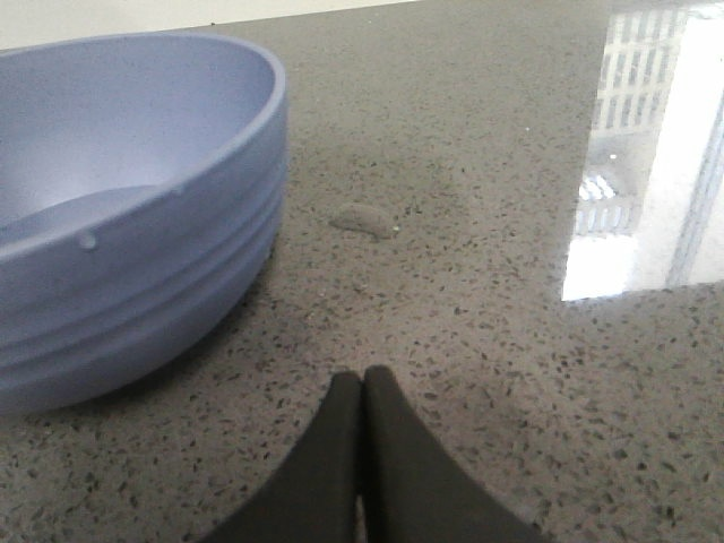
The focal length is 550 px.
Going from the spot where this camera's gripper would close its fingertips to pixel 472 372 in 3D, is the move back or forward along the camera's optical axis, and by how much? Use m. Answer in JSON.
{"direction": "forward", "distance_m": 0.045}

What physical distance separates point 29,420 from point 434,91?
26.9cm

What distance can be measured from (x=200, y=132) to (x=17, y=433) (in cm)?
12.1

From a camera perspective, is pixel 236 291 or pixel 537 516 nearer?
pixel 537 516

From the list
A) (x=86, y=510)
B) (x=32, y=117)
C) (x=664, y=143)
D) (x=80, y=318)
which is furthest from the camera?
(x=664, y=143)

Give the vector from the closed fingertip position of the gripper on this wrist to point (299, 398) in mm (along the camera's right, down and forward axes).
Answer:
(-20, 8, 43)

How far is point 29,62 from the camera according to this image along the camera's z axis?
22.0cm

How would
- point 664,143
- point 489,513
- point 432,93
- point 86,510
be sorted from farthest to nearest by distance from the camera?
point 432,93 → point 664,143 → point 86,510 → point 489,513

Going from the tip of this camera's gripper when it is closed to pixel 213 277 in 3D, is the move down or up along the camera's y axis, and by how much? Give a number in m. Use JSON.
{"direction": "up", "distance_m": 0.027}

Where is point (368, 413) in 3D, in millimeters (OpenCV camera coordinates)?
(0, 26, 94)

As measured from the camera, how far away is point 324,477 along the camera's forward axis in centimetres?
7.5

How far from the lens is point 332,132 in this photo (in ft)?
0.990

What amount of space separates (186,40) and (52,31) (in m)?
0.386

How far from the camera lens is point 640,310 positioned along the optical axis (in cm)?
17.7

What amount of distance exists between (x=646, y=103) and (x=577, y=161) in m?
0.079

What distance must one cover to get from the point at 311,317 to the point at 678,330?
114 mm

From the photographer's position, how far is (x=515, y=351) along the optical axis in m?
0.168

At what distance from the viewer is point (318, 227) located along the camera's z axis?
229 mm

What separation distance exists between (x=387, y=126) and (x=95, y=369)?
215mm

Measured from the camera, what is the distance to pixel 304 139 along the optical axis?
11.74 inches

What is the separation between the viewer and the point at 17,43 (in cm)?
50.9

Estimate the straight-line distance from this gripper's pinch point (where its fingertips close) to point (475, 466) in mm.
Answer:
40

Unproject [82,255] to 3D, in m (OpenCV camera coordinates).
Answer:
(-0.053, -0.001, 0.105)

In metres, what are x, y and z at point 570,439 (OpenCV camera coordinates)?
(0.052, 0.046, 0.143)

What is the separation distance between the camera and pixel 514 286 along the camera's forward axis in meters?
0.191

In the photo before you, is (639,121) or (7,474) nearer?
(7,474)

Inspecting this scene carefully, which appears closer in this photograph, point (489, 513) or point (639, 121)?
point (489, 513)
